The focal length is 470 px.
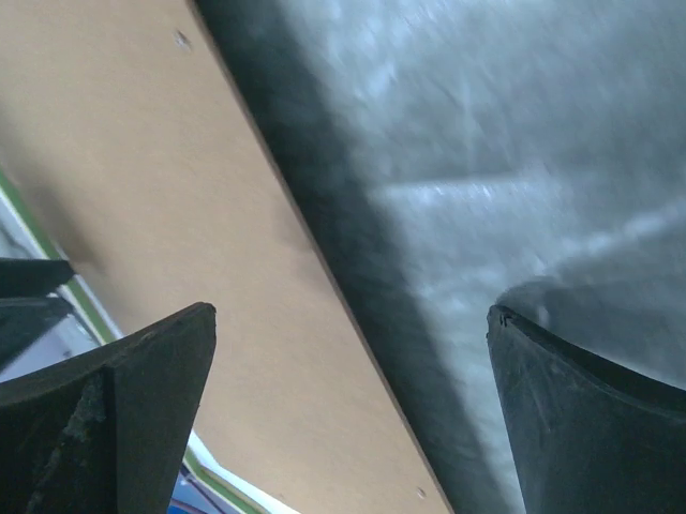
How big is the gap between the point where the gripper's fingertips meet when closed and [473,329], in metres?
0.045

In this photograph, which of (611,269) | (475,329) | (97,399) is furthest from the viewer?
(475,329)

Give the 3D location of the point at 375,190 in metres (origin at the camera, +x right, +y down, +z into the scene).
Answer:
(0.011, -0.022, 0.155)

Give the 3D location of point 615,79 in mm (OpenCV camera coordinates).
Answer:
(57, -37, 94)

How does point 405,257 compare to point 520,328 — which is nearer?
point 520,328

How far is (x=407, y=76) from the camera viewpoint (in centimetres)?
12.4

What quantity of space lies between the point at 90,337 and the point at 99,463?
615 millimetres

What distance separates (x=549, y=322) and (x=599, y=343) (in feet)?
0.048

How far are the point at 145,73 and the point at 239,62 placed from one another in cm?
4.1

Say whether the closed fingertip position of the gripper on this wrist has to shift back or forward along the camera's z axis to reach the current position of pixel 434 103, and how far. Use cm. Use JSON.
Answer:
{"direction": "back", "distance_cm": 2.6}

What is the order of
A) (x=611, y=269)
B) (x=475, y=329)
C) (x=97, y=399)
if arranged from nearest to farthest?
(x=97, y=399) < (x=611, y=269) < (x=475, y=329)

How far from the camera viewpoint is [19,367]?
81.4 cm

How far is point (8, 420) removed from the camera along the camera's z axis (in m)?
0.067

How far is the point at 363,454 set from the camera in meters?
0.223

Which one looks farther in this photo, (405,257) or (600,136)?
(405,257)

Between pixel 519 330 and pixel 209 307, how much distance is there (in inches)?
3.65

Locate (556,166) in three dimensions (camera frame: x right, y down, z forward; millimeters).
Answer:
(53, -22, 111)

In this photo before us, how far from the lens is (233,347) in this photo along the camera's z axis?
10.18 inches

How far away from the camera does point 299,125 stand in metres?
0.161

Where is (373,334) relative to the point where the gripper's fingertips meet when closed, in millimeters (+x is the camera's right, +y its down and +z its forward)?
(11, 16, 52)

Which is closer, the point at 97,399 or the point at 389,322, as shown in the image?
the point at 97,399

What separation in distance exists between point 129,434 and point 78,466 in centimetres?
1.6

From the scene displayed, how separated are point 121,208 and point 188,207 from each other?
0.073 m

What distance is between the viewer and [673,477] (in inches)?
2.23

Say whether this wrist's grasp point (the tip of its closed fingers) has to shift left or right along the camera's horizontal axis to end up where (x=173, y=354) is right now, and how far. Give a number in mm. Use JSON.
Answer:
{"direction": "left", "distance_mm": 45}

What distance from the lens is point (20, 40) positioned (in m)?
0.240

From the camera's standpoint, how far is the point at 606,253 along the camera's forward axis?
0.115 m
